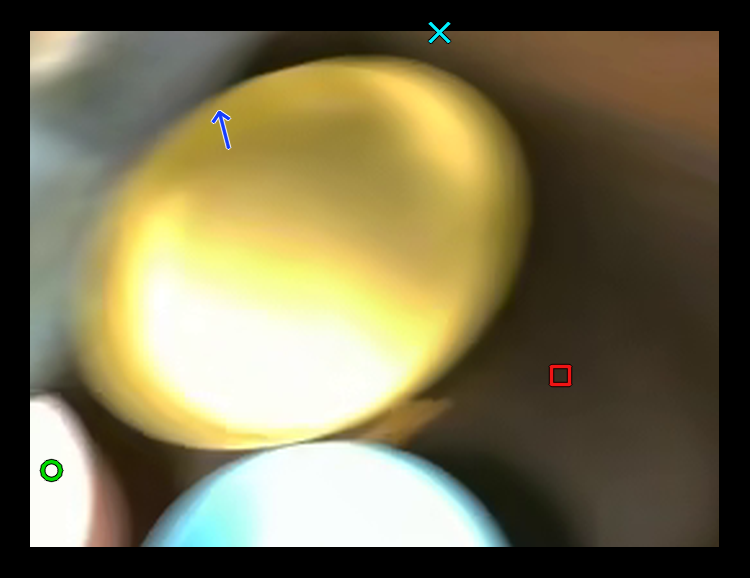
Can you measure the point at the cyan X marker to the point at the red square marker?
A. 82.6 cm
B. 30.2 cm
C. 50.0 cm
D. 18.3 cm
D
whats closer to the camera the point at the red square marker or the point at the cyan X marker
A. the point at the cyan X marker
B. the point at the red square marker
B
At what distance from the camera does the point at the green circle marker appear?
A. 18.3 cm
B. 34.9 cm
B
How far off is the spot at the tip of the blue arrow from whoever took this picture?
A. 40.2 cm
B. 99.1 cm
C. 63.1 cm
A
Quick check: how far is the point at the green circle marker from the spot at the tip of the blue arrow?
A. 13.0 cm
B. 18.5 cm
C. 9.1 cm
B
